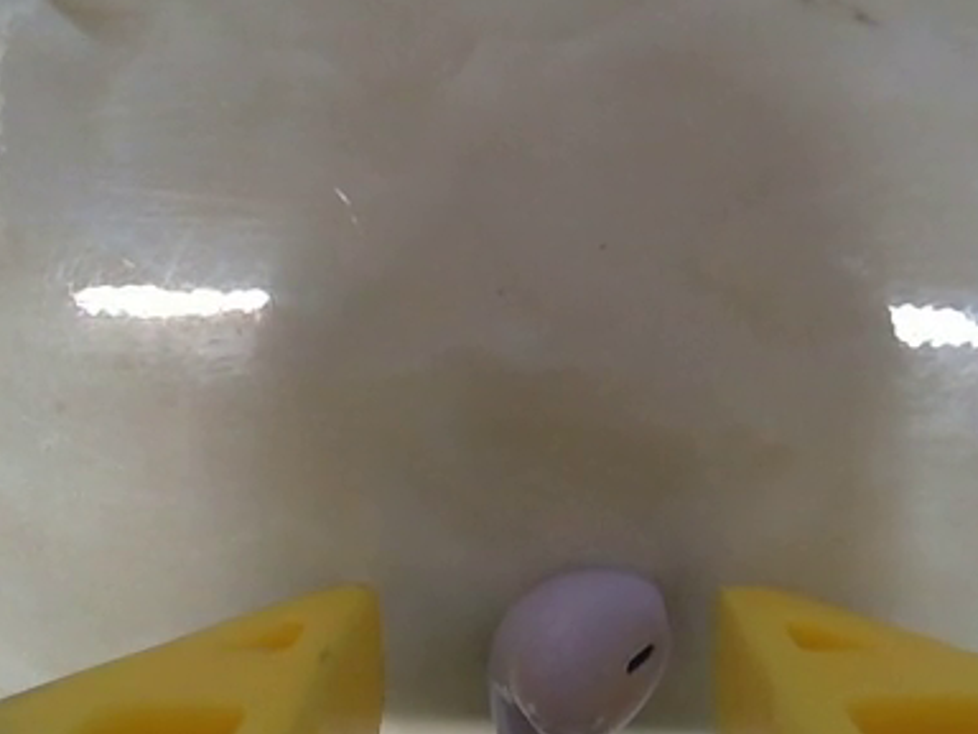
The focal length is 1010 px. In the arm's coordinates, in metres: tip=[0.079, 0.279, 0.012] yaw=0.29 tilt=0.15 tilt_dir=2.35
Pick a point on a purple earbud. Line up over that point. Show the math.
Purple earbud: pixel (579, 651)
Where the gripper would land: (549, 634)
Offset right in the picture ≈ 0.003 m
Offset up in the picture ≈ -0.001 m
Picture right, in the arm's axes = (cos(yaw), sin(yaw)) = (cos(0.29), sin(0.29)) = (0.958, 0.286)
Picture up, in the arm's axes = (-sin(yaw), cos(yaw)) = (-0.286, 0.958)
Move = offset right * picture right + offset up * picture up = 0.003 * (0.958, 0.286) + (-0.001) * (-0.286, 0.958) = (0.003, 0.000) m
New position = tip + move = (0.079, 0.279) + (0.003, 0.000) = (0.082, 0.279) m
Length of the move = sqrt(0.003^2 + 0.000^2) = 0.003 m
Lined up already (within 0.02 m)? 0.003 < 0.02, so yes
